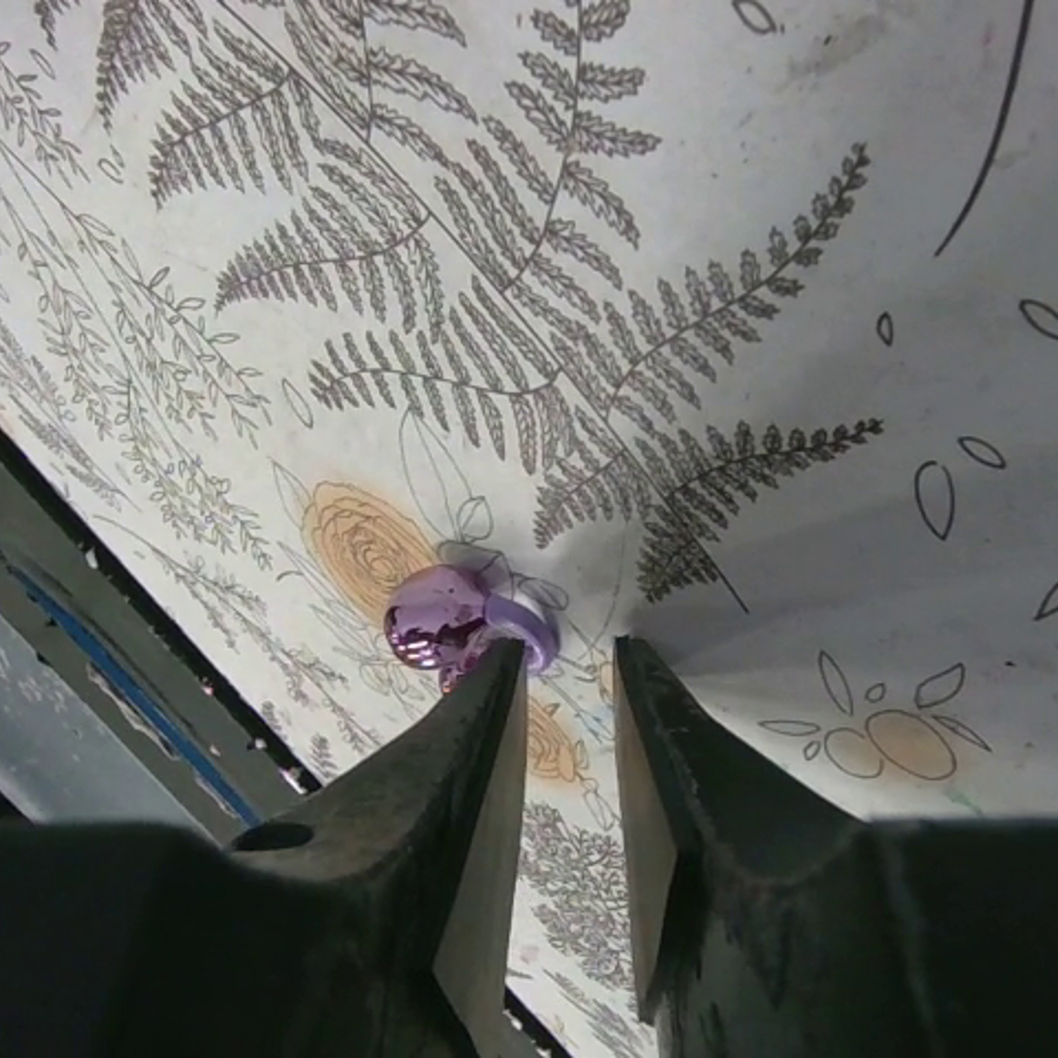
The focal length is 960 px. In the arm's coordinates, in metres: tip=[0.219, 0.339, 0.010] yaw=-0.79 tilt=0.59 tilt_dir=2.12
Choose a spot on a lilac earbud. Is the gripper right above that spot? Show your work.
Lilac earbud: at (446, 616)
Where the gripper would land: (592, 631)
Offset right in the picture ≈ -0.023 m
Offset up in the picture ≈ -0.002 m
Picture right, in the arm's axes = (cos(yaw), sin(yaw)) = (cos(-0.79), sin(-0.79)) = (0.704, -0.710)
Picture up, in the arm's axes = (-sin(yaw), cos(yaw)) = (0.710, 0.704)
Move = offset right × picture right + offset up × picture up = -0.023 × (0.704, -0.710) + (-0.002) × (0.710, 0.704) = (-0.018, 0.015) m
Target = tip + move = (0.219, 0.339) + (-0.018, 0.015) = (0.201, 0.354) m
Length of the move = √((-0.018)² + 0.015²) = 0.023 m
Lined up (within 0.02 m)? 0.023 ≥ 0.02, so no
